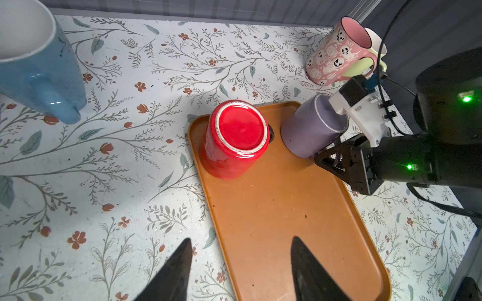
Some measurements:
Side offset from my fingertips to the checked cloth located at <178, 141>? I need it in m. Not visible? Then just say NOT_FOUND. NOT_FOUND
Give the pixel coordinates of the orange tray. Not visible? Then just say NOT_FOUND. <287, 208>
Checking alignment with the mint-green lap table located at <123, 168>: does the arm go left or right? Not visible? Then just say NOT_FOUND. NOT_FOUND
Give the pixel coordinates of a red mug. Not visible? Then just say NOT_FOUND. <235, 138>
